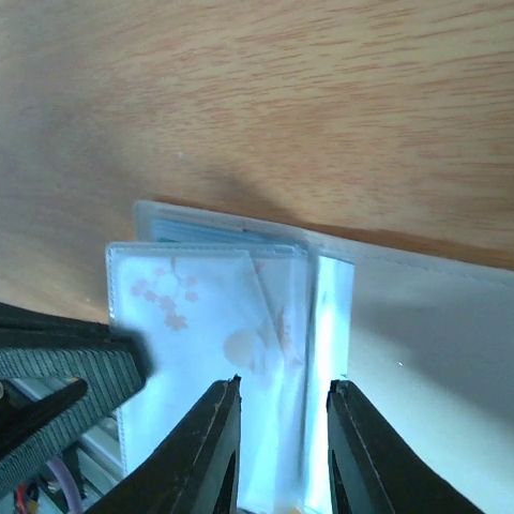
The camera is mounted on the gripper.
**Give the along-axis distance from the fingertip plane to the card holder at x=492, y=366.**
6 millimetres or so.

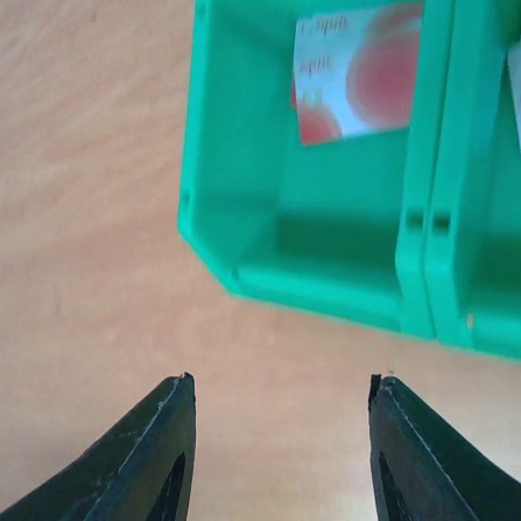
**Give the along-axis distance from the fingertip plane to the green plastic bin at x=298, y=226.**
182 millimetres or so.

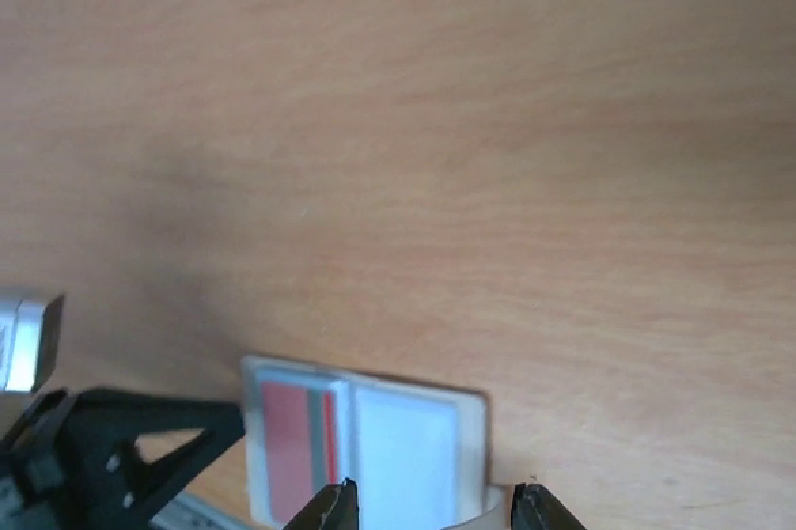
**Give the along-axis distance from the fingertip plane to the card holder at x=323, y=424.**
157 millimetres or so.

